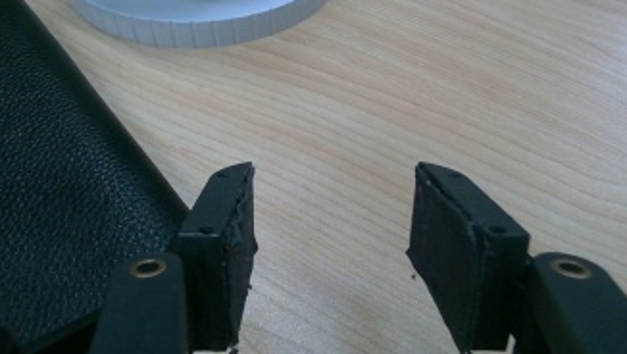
Q: Identify whichever of point x=552, y=31 and point x=29, y=49 lies farther from the camera.
A: point x=552, y=31
Q: the depth at point x=366, y=133?
A: 18.1 cm
Q: Estimate the camera's range to point x=401, y=141.
A: 18.0 cm
Q: Point x=189, y=152 — depth?
A: 16.8 cm
Q: Range to point x=310, y=197?
A: 16.1 cm
Q: Is point x=558, y=54 more distant from the camera than 30 cm? Write 1 for yes and 0 for no.
A: 0
Q: Please estimate how far point x=310, y=197 lies from point x=552, y=31.
A: 17.8 cm
